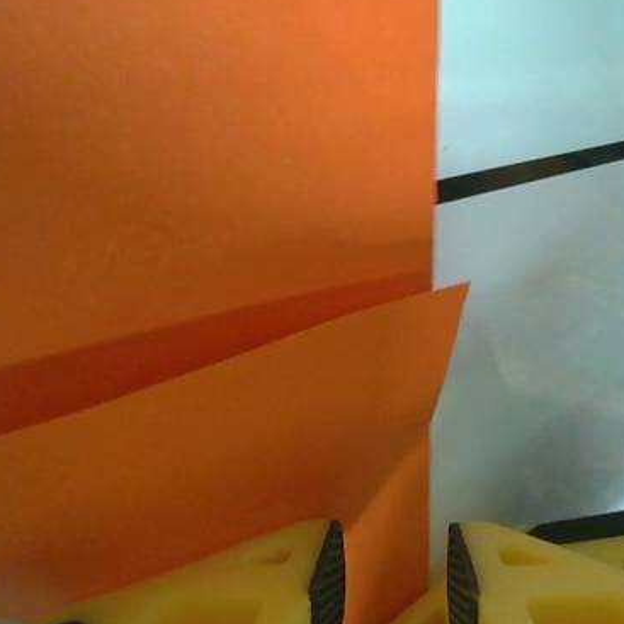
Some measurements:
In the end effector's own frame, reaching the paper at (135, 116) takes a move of 3 cm left, 6 cm up and 1 cm forward.
